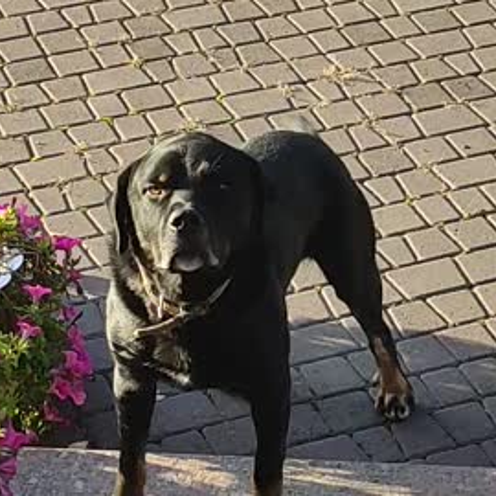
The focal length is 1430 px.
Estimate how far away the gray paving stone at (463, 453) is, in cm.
477.3
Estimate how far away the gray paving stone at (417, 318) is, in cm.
538.3
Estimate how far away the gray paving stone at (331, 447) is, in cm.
478.1
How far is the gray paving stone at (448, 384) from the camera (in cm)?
507.0
